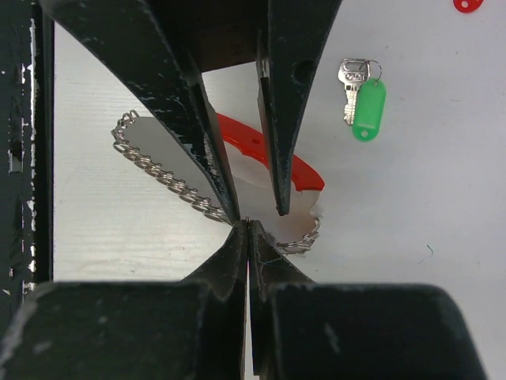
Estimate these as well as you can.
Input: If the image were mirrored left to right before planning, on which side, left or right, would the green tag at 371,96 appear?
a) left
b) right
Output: a
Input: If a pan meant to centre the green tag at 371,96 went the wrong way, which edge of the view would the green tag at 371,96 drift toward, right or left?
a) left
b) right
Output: b
